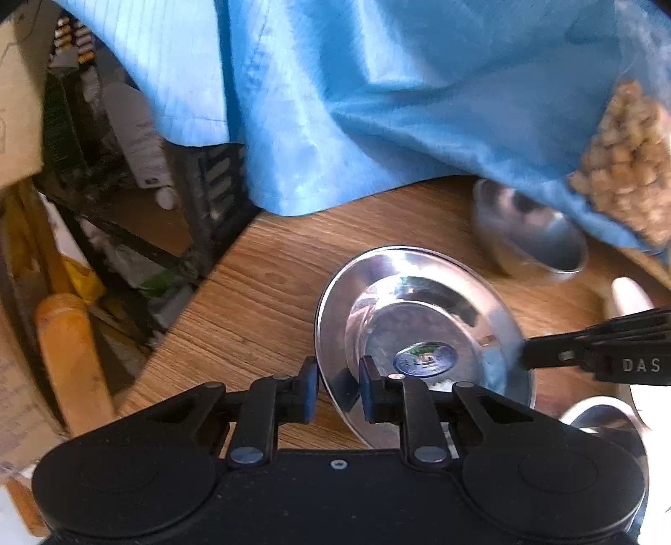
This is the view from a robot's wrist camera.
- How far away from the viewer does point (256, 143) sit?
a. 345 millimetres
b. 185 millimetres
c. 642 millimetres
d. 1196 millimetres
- b. 185 millimetres
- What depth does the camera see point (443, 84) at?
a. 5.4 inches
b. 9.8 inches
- b. 9.8 inches
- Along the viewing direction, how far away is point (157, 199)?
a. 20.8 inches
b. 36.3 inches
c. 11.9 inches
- c. 11.9 inches
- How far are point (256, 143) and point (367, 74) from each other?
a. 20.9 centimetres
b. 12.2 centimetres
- b. 12.2 centimetres
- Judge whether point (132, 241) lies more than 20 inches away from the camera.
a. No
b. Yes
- a. No
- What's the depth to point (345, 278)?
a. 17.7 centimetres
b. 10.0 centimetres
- a. 17.7 centimetres
